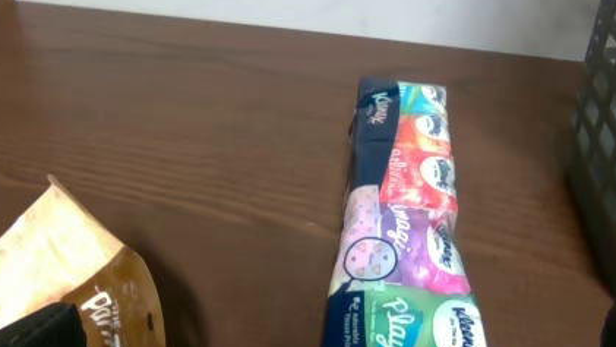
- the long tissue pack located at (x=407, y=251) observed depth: 0.239 metres.
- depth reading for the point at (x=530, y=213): 0.358 metres.
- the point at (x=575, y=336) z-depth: 0.277 metres.
